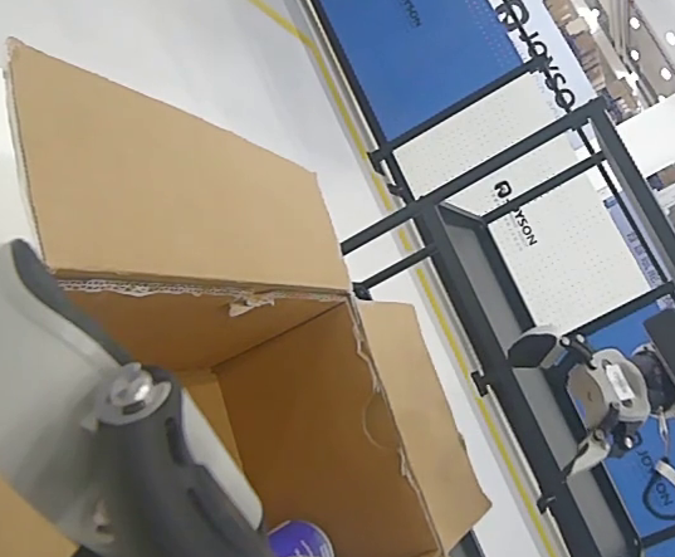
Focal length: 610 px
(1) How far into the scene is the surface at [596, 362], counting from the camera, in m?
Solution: roughly 0.53 metres
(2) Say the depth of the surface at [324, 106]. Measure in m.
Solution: roughly 3.19 metres
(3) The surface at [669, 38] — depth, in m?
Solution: roughly 5.19 metres
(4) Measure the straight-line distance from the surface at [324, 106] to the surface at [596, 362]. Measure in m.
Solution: roughly 2.85 metres
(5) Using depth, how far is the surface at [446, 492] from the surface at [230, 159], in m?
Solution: roughly 0.34 metres
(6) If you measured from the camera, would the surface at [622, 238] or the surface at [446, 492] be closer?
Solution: the surface at [446, 492]
